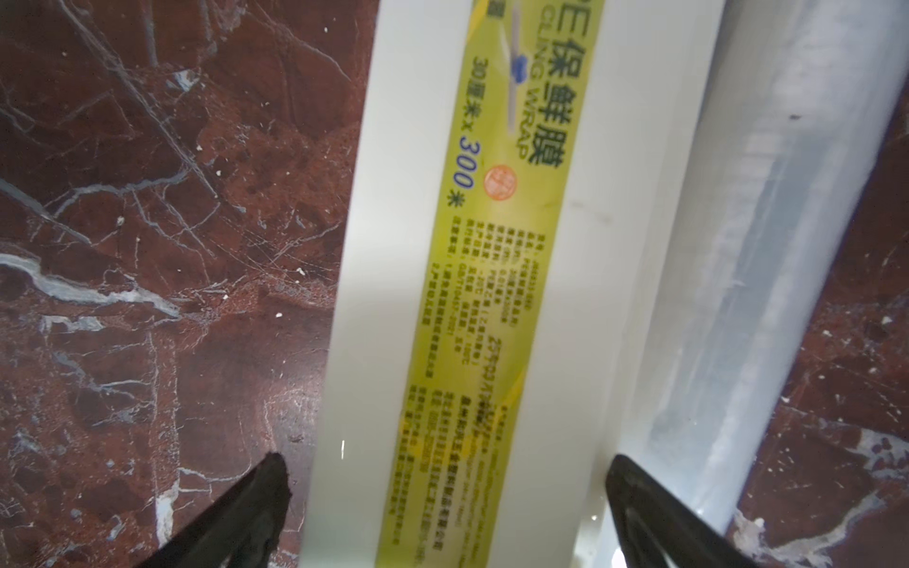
Question: You're trying to reach the yellow-green label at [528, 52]. Move left or right?
Answer: right

Question: What's the remaining forward stroke to the yellow-green label in cm?
Answer: 3.4 centimetres

